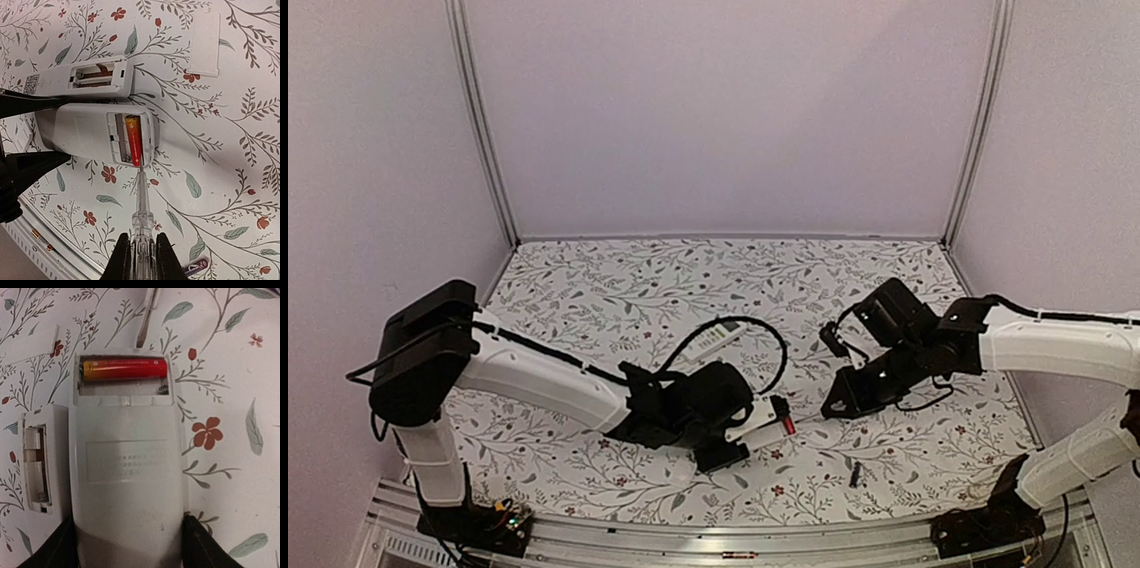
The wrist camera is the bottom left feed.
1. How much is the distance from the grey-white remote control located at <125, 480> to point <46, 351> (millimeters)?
Around 118 mm
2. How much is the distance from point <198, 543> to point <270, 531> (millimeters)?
Around 60 mm
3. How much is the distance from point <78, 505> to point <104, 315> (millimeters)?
Around 128 mm
